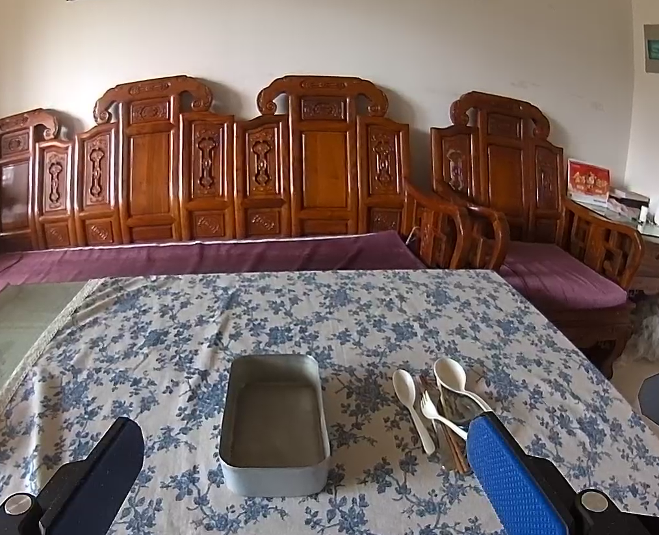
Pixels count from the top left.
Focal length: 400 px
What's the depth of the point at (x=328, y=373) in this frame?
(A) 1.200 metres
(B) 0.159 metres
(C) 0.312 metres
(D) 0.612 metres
(D)
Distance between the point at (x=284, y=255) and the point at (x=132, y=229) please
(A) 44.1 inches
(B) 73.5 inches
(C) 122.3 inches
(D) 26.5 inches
(D)
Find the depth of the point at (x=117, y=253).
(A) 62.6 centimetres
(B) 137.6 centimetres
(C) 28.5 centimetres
(B)
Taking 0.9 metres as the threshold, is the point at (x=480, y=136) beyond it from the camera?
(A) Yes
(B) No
(A)
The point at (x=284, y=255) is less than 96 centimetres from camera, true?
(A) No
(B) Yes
(A)
